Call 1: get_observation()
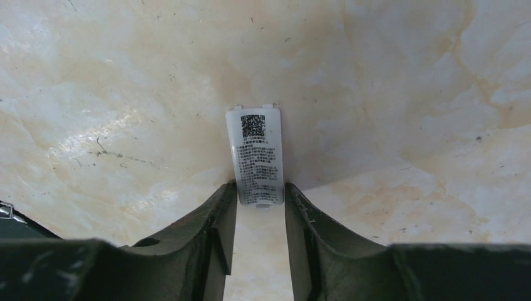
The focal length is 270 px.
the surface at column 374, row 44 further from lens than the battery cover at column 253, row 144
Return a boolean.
false

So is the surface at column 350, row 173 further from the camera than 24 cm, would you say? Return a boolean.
false

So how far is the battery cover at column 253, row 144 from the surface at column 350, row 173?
5.3 cm

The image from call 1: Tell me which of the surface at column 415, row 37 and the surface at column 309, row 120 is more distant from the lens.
the surface at column 309, row 120

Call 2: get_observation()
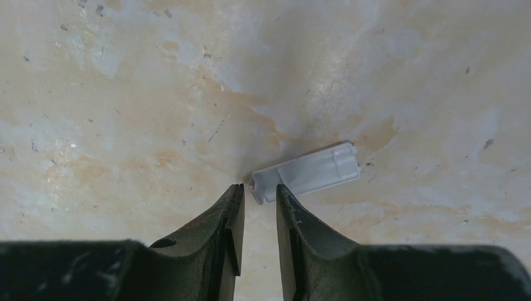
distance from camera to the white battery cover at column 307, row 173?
15.0 cm

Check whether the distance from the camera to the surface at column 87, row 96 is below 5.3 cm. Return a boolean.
false

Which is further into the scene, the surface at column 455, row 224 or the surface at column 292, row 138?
the surface at column 455, row 224

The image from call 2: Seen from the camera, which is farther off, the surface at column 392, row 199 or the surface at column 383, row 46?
the surface at column 392, row 199

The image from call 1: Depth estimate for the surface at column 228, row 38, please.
10.0 cm

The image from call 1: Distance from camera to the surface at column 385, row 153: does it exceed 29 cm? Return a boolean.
false

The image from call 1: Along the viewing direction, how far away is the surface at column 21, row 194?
16.2 cm

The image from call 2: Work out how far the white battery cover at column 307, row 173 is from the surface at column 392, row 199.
5.5 cm

